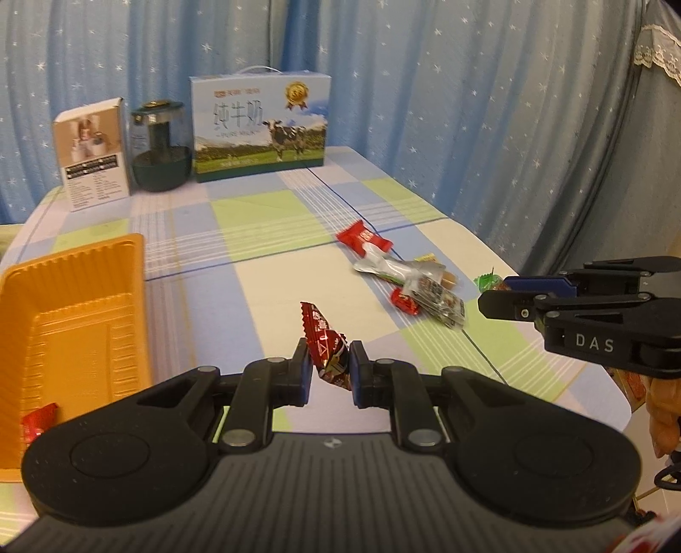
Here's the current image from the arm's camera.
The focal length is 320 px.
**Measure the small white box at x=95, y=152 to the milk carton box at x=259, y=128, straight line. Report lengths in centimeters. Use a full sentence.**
The Euclidean distance from the small white box at x=95, y=152 to the milk carton box at x=259, y=128 measures 32.2 cm.

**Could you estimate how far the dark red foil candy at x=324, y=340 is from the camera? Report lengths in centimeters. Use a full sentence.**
Measured from the camera, the dark red foil candy at x=324, y=340 is 13.7 cm away.

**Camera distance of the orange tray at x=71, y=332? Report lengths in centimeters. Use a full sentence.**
Measured from the camera, the orange tray at x=71, y=332 is 26.6 cm away.

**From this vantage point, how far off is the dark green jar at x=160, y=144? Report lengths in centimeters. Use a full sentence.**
The z-distance from the camera to the dark green jar at x=160, y=144 is 48.8 cm.

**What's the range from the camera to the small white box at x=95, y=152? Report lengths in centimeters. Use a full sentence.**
From where the picture was taken, the small white box at x=95, y=152 is about 41.3 cm away.

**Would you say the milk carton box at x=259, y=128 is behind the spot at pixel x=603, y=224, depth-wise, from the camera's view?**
Nope

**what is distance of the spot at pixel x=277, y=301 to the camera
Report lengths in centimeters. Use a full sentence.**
Seen from the camera, the spot at pixel x=277, y=301 lies at a depth of 35.8 cm.

